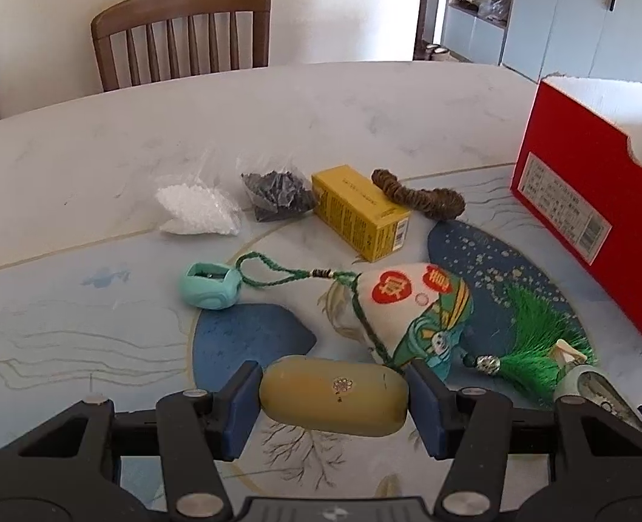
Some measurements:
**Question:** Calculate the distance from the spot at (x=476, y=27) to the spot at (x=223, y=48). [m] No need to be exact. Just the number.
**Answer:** 2.12

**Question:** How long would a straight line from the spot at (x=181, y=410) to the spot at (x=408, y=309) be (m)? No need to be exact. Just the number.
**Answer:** 0.15

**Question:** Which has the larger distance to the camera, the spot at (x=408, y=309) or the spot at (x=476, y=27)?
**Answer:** spot at (x=476, y=27)

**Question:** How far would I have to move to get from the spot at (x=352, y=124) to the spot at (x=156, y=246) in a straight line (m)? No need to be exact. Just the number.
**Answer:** 0.24

